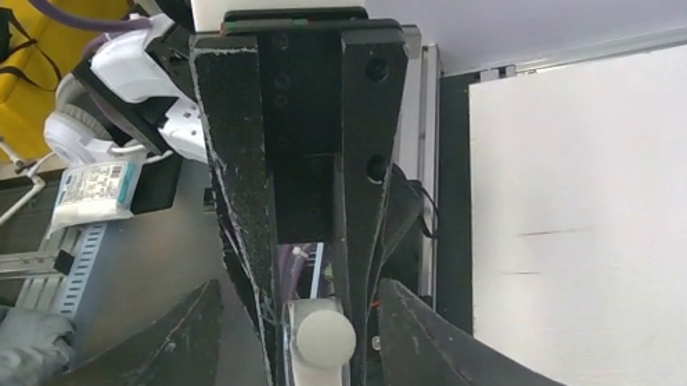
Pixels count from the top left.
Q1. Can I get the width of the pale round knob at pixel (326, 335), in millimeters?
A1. About 16 mm across.

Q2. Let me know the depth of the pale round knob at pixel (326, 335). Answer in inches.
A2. That's 5.6 in.

